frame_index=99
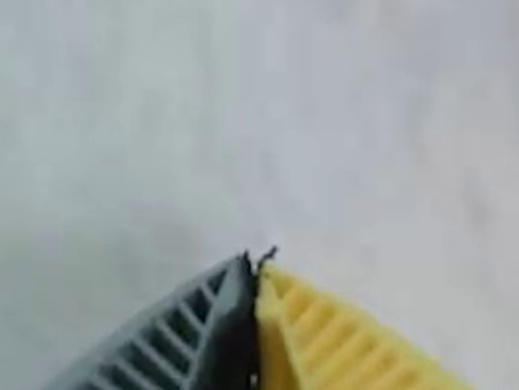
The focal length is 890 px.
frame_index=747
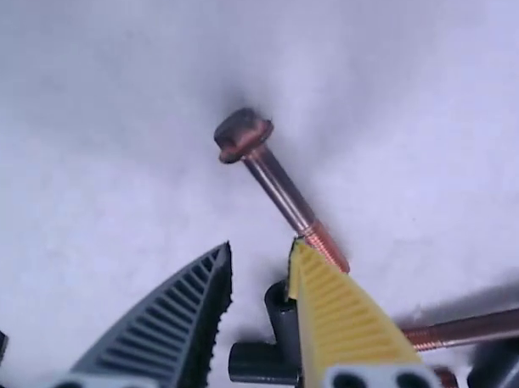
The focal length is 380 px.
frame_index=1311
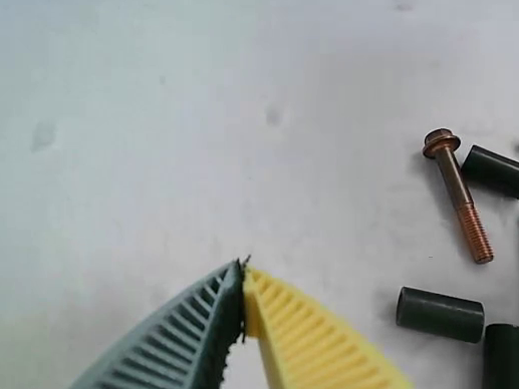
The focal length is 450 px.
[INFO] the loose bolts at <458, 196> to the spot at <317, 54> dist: 14 centimeters
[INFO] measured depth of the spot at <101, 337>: 22 centimeters
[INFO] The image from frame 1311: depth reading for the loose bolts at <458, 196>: 23 centimeters
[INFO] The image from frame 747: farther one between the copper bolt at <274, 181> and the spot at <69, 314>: the spot at <69, 314>
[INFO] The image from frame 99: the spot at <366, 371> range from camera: 11 centimeters
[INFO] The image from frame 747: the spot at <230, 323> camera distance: 18 centimeters
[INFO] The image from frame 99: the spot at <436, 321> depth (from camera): 14 centimeters
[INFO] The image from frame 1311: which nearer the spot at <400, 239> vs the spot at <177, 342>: the spot at <177, 342>
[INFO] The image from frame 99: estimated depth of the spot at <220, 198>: 14 centimeters
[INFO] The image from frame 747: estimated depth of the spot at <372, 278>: 16 centimeters
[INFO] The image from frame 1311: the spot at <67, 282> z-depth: 23 centimeters
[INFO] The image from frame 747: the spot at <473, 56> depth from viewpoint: 11 centimeters
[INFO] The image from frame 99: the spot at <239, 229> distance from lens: 14 centimeters
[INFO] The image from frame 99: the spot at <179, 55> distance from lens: 15 centimeters
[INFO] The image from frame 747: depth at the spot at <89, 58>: 13 centimeters
